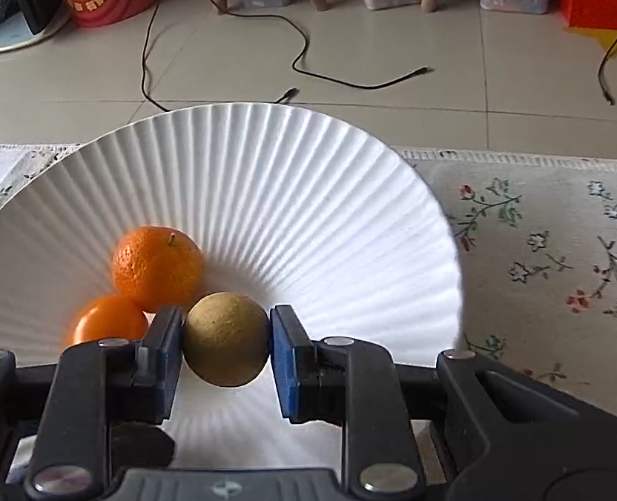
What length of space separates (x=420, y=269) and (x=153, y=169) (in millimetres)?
136

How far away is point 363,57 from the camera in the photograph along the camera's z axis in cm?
93.0

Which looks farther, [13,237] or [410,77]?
[410,77]

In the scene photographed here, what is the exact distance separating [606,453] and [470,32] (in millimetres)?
1006

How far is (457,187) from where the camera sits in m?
0.253

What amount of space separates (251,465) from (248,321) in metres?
0.061

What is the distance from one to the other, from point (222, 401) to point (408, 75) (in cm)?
79.6

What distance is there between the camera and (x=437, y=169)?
261 mm

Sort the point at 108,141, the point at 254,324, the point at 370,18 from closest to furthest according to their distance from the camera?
the point at 254,324
the point at 108,141
the point at 370,18

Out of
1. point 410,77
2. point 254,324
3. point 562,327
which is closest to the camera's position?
point 254,324

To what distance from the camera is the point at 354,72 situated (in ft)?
2.975

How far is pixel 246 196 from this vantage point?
0.238 metres

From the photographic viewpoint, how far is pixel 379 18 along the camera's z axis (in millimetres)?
1004

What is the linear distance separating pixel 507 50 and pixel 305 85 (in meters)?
0.372

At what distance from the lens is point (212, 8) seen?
3.652 feet

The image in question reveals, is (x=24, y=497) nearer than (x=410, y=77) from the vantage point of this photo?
Yes

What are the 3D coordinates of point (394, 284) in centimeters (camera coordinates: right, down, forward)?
(3.0, 1.2, 18.7)

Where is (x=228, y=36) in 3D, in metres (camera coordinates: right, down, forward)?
(-0.152, -0.425, 1.033)

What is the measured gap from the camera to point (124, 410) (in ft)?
0.309

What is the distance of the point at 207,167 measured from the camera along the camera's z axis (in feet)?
0.805

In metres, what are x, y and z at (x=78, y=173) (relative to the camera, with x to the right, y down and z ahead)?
(-0.110, -0.036, 0.247)

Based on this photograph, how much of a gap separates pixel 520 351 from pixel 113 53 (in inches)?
43.15

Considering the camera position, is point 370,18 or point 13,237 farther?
point 370,18
